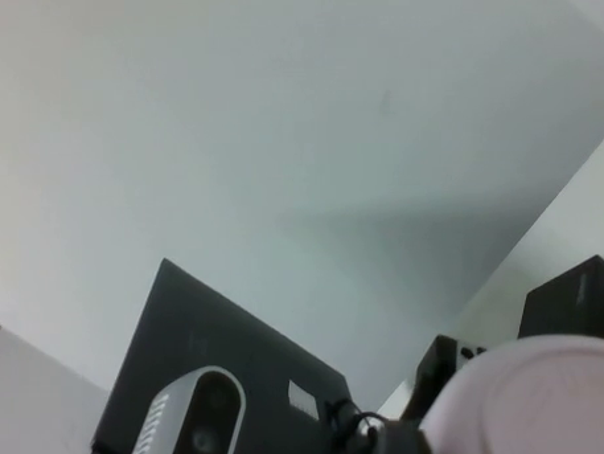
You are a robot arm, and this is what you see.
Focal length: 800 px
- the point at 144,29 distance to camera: 43.2 inches
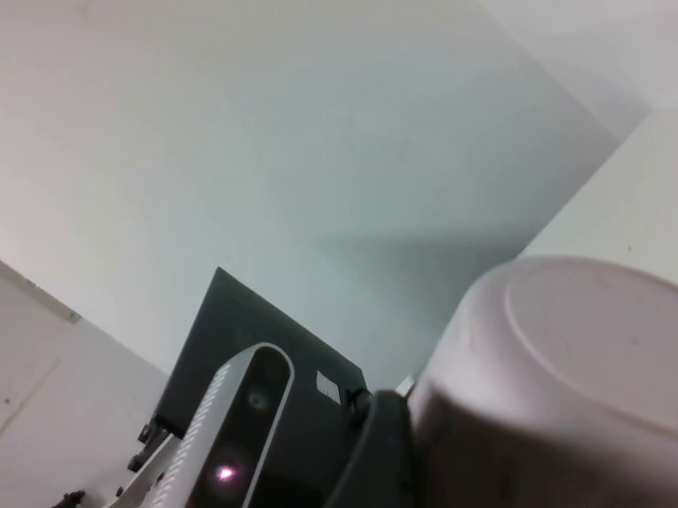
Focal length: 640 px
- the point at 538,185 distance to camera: 44.2 inches
